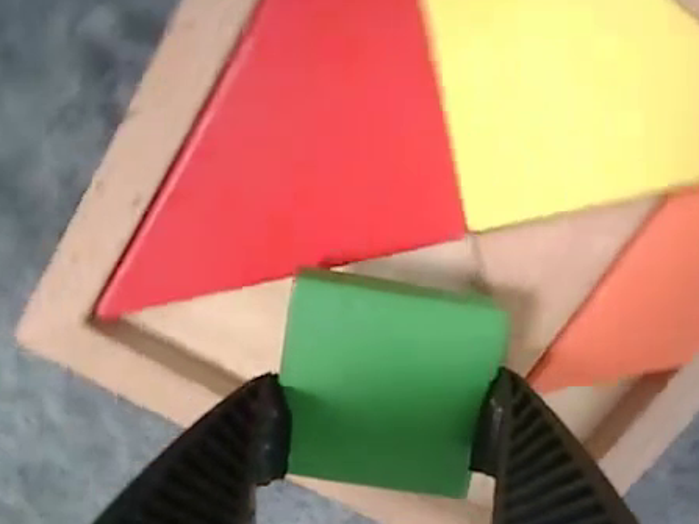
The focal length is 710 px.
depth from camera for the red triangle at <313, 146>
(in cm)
13.5
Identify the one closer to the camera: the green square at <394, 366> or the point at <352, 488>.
green square at <394, 366>
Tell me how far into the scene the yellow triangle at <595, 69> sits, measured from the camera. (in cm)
13.1
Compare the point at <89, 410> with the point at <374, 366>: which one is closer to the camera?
point at <374, 366>
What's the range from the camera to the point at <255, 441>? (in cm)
10.8
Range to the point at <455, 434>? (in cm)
12.9
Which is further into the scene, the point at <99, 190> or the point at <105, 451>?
point at <105, 451>
